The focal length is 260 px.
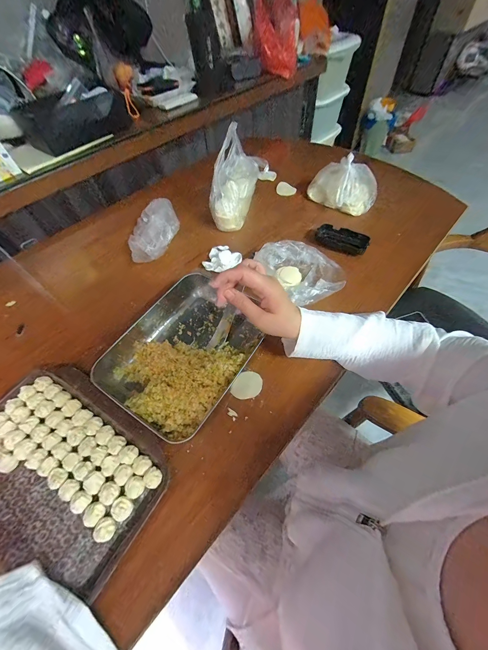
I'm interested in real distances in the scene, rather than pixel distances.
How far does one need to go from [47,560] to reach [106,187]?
2.888 ft

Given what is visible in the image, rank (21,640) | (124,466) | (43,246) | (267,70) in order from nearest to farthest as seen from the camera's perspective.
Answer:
(21,640) < (124,466) < (43,246) < (267,70)

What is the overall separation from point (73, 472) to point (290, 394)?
1.017 feet

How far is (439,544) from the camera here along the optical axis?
203 millimetres

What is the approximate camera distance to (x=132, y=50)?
36.28 inches

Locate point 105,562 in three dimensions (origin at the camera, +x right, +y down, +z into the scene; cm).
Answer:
(-15.6, 26.8, 29.0)

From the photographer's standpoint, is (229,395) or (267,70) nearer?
(229,395)

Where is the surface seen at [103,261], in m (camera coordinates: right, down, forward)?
(-0.474, -0.213, 0.870)

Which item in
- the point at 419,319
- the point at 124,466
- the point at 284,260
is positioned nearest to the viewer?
the point at 124,466

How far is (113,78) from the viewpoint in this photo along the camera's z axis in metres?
0.84

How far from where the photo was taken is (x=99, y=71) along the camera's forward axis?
79.2 centimetres

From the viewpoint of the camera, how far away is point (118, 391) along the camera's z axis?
0.40m

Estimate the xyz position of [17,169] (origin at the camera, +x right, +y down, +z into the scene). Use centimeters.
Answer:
(-55.9, -38.4, 63.5)

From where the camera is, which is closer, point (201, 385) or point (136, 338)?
point (201, 385)

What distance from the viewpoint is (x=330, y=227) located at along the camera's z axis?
1.892 ft

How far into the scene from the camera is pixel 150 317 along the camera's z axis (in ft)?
1.52

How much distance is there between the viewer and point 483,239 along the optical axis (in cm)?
80.9

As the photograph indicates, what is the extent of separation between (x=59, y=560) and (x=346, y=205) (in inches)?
31.52

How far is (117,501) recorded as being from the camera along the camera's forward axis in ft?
1.02

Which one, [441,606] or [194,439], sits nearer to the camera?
[441,606]

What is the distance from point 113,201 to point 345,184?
69.7cm

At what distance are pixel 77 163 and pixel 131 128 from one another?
0.693 ft

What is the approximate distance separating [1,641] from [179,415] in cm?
22.0
